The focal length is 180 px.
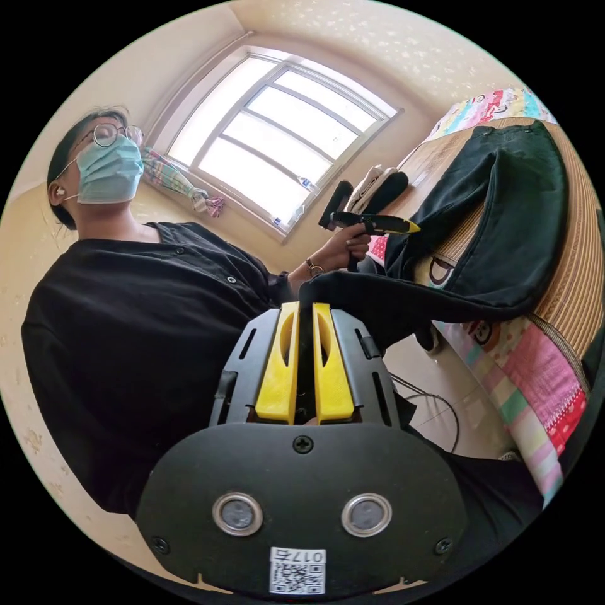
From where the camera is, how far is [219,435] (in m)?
0.045

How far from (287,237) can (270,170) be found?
0.778 m

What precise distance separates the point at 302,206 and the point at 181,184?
4.271 ft

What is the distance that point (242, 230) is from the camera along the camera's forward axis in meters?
1.699

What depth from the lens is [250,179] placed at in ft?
5.191

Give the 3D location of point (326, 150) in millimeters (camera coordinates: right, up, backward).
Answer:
(276, 1605, -1376)

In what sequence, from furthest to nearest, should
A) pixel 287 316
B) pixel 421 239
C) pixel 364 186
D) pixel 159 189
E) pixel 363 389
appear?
pixel 159 189
pixel 364 186
pixel 421 239
pixel 287 316
pixel 363 389

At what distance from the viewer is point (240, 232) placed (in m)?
1.712

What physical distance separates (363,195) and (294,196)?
3.906 ft

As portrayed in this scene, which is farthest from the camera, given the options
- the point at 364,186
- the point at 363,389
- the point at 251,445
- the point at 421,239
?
the point at 364,186

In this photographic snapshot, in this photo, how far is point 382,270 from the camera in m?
0.512

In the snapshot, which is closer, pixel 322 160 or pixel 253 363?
pixel 253 363

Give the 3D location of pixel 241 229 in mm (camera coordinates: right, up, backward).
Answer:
(-607, 819, -1693)

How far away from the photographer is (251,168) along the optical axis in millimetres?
1522

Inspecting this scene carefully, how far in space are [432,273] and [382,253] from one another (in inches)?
9.87

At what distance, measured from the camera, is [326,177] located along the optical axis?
1.430 metres

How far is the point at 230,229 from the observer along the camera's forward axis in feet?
5.528

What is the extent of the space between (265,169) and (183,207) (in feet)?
3.207

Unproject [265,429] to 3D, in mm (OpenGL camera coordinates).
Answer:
(-11, -38, -48)

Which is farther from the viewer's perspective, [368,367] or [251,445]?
[368,367]

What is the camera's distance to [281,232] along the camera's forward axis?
1695 millimetres

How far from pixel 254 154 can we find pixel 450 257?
209.2 cm

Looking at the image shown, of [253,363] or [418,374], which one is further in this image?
[418,374]
